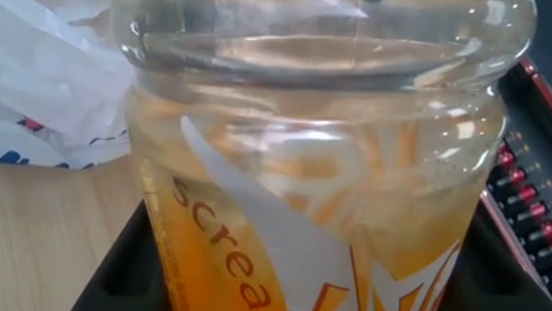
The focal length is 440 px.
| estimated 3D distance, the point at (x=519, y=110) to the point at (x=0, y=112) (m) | 2.162 |
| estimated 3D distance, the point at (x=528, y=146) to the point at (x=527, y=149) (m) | 0.019 |
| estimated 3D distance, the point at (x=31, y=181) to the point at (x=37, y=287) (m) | 0.064 |
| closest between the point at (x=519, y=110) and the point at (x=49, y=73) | point at (x=49, y=73) |
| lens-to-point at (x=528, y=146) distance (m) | 1.885 |
